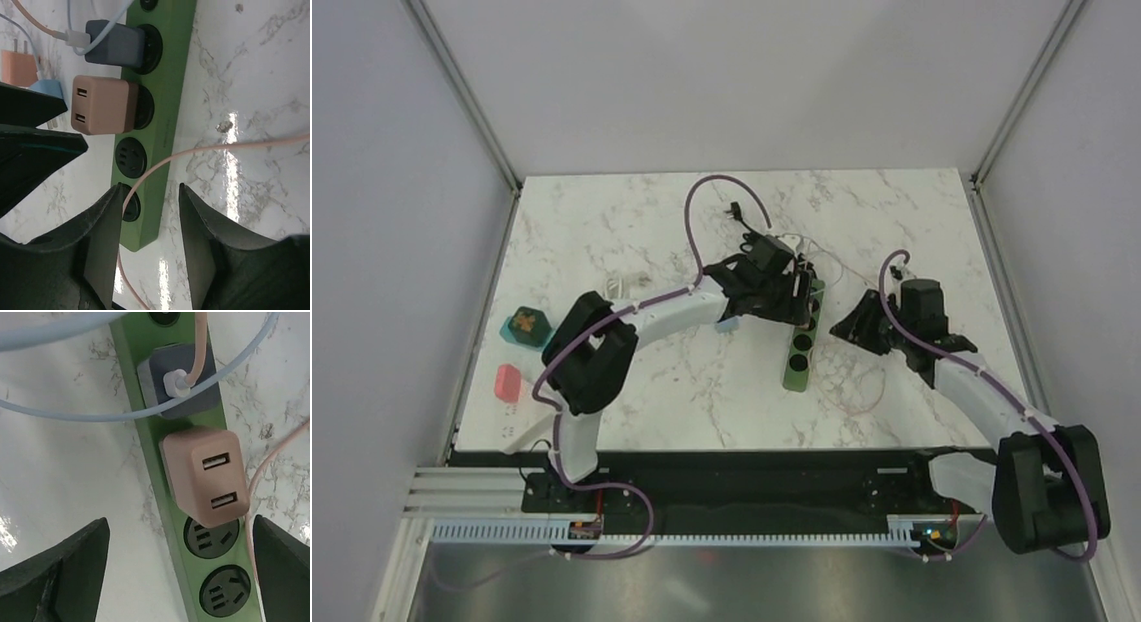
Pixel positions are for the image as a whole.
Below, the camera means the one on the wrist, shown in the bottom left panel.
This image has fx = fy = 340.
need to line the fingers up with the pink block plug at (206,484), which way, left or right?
Right
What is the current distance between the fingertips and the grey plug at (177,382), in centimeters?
6.2 cm
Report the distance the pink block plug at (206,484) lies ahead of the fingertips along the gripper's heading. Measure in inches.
0.4 in
